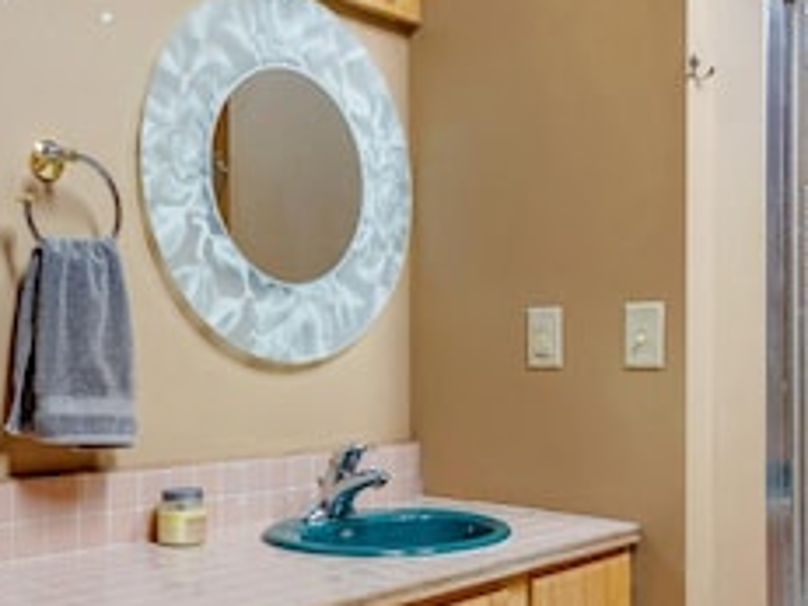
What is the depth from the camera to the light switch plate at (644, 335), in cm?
197.4
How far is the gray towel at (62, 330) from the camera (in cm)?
164.3
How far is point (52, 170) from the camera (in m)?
1.699
